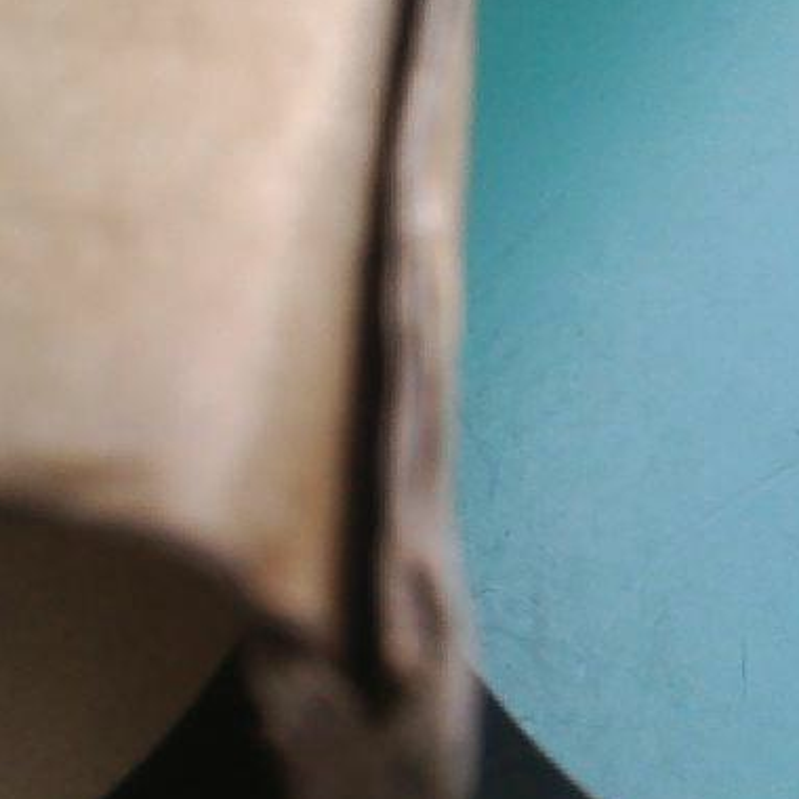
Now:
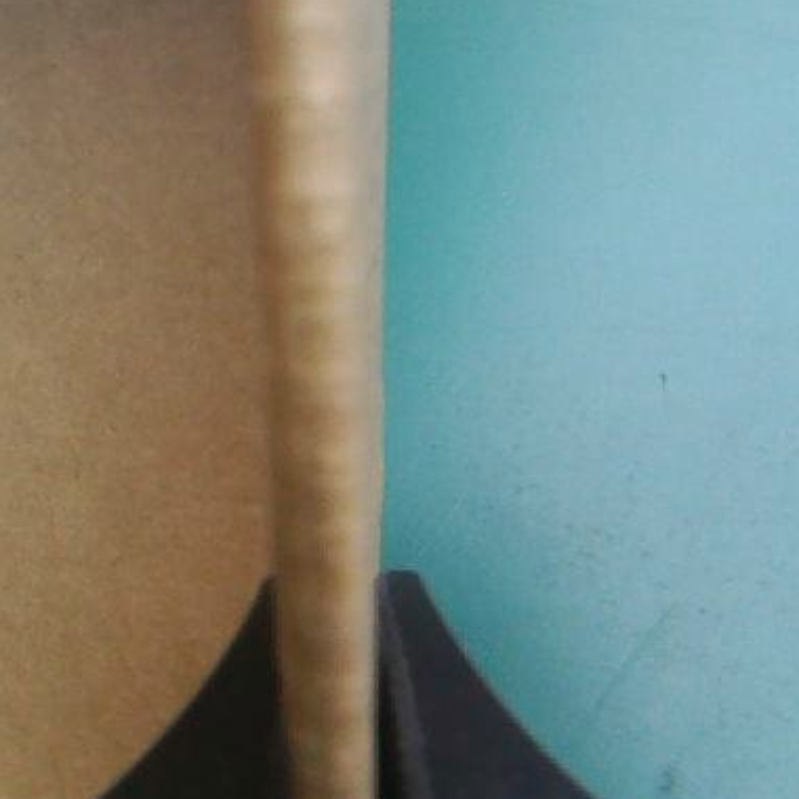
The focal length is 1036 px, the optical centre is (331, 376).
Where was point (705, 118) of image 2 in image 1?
out of view
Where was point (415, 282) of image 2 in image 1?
out of view
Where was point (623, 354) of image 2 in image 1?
out of view
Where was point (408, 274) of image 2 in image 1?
out of view
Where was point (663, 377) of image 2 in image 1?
out of view
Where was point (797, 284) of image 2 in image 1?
out of view
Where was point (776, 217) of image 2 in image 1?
out of view
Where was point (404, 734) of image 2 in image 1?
on the gripper
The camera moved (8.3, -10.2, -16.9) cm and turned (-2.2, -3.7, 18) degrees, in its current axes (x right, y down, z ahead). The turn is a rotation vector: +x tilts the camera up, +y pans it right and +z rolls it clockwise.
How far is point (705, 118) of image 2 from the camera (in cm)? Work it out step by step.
Same point in image 1: out of view, so can't triangulate
Depth by eye ≈ 43.0 cm
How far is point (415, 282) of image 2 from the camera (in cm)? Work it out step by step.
Same point in image 1: out of view, so can't triangulate
Depth by eye ≈ 43.2 cm
